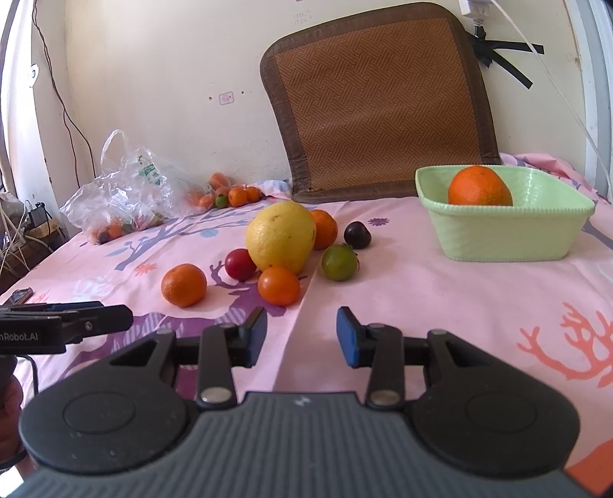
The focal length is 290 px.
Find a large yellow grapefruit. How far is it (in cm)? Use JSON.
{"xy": [282, 234], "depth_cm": 21.6}
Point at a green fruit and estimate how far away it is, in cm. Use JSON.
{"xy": [339, 261], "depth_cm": 21.8}
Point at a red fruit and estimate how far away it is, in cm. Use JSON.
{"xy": [239, 265], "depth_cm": 25.0}
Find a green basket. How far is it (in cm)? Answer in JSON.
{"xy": [520, 232], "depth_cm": 17.4}
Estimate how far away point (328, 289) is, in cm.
21.8
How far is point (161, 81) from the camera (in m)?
0.53
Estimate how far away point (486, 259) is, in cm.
20.2
